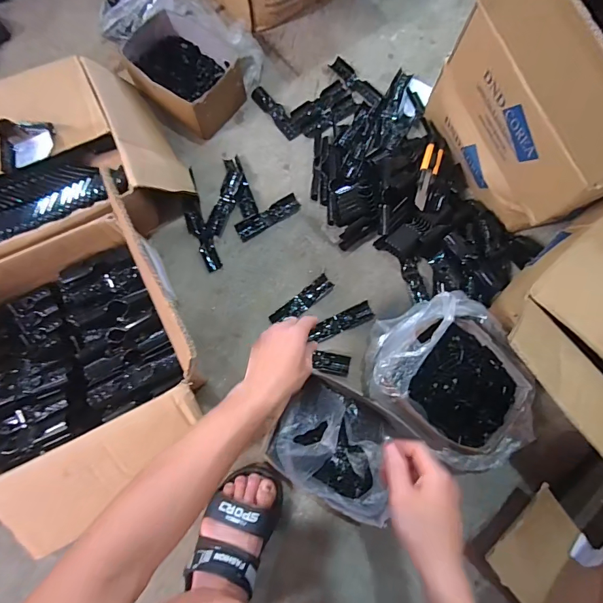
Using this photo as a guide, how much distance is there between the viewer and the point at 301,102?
804 millimetres

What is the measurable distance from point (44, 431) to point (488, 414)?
66.1 centimetres

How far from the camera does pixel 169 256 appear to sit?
2.373 feet

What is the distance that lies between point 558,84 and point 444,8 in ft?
1.81

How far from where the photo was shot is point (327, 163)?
0.75 metres

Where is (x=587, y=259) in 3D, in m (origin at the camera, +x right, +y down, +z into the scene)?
(0.437, -0.063, 0.606)

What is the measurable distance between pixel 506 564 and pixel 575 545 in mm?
135

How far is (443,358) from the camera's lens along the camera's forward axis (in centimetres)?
64.3

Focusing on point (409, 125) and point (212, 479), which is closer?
point (212, 479)

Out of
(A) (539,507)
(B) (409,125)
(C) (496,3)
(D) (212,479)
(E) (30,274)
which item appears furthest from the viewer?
(B) (409,125)

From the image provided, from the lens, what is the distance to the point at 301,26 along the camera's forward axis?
33.50 inches

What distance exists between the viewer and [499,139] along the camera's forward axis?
612 mm

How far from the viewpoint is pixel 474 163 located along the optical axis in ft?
2.24

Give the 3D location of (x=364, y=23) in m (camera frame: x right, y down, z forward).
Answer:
(0.136, -0.599, 0.854)

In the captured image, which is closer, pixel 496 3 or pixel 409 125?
pixel 496 3

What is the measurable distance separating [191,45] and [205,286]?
50.3 cm

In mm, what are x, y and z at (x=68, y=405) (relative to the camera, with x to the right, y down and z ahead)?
(-334, 149, 568)

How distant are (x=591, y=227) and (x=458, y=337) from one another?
26.8 cm

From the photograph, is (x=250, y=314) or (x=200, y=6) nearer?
(x=250, y=314)

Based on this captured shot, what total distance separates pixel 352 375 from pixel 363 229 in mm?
272

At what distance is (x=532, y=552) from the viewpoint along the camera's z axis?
576mm

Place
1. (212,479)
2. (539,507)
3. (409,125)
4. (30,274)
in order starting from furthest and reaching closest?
(409,125) → (30,274) → (539,507) → (212,479)

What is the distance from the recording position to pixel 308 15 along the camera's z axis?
859 millimetres
